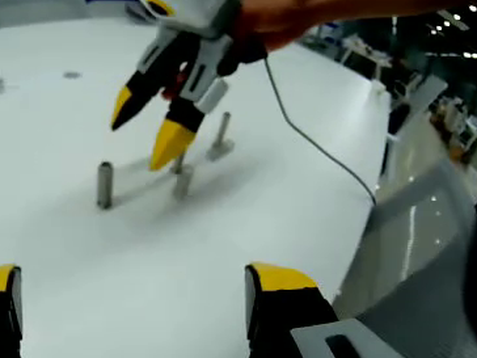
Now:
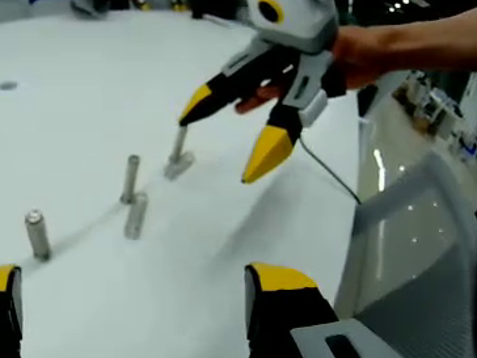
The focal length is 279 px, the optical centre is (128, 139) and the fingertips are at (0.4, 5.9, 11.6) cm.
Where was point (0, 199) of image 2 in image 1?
[59, 166]
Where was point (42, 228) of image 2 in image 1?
[110, 177]
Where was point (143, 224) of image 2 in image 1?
[187, 194]
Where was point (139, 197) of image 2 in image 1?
[186, 169]
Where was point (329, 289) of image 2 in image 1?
[332, 286]
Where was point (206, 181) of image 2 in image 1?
[242, 166]
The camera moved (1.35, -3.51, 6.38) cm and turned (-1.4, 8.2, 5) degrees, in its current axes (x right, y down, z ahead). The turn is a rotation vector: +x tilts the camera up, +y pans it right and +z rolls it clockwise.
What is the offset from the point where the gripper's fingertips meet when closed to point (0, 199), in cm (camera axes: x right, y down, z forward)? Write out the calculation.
In image 1: (59, 166)
Lens distortion: too large to triangulate
Estimated depth ≈ 27.0 cm
Right of the camera ≈ -13.7 cm
Down from the camera ≈ 6.5 cm
From the fingertips = (right, down, depth) - fingertips = (-13.7, 6.5, 27.0) - (0.4, 5.9, 11.6) = (-14.1, 0.6, 15.4) cm
Is that point where the fingertips would close? no
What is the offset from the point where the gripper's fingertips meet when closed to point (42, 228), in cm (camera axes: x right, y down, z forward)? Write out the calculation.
In image 1: (110, 177)
Lens distortion: too large to triangulate
Estimated depth ≈ 20.0 cm
Right of the camera ≈ -6.7 cm
Down from the camera ≈ 6.9 cm
From the fingertips = (right, down, depth) - fingertips = (-6.7, 6.9, 20.0) - (0.4, 5.9, 11.6) = (-7.1, 1.0, 8.4) cm
Is that point where the fingertips would close? no
